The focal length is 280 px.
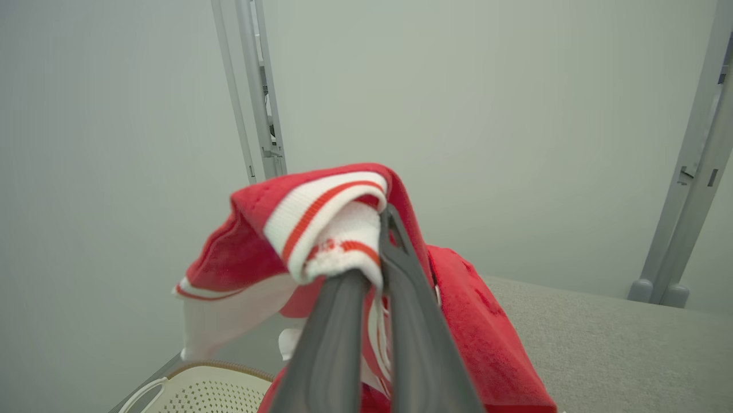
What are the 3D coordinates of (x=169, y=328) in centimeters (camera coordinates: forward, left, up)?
(64.4, 46.5, -31.4)

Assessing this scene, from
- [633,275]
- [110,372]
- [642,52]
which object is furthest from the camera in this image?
[633,275]

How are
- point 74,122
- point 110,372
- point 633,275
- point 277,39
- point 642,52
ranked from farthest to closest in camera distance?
point 277,39
point 633,275
point 110,372
point 642,52
point 74,122

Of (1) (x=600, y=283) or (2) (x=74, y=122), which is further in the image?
(1) (x=600, y=283)

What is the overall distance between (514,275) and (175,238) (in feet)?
2.732

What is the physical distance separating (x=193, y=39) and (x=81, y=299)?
57.8 centimetres

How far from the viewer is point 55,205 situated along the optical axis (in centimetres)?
43.2

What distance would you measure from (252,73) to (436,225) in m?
0.665

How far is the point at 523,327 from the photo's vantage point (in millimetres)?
338

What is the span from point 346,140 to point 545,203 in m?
0.513

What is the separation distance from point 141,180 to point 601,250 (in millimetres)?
1000

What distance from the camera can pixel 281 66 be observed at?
77.6 centimetres

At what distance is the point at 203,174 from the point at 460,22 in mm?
692

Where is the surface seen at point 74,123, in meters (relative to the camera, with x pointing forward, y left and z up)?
(0.442, 0.485, 0.122)

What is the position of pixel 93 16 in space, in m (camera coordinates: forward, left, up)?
(0.442, 0.459, 0.304)

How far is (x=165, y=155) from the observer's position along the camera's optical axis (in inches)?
23.65

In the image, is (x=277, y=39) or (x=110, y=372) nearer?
(x=110, y=372)

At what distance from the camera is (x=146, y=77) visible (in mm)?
543

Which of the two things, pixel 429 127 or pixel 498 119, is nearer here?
pixel 498 119

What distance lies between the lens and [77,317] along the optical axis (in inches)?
18.33

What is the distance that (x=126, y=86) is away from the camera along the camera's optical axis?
20.08 inches

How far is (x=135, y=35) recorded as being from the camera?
51.1 cm

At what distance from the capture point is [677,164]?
0.506 m
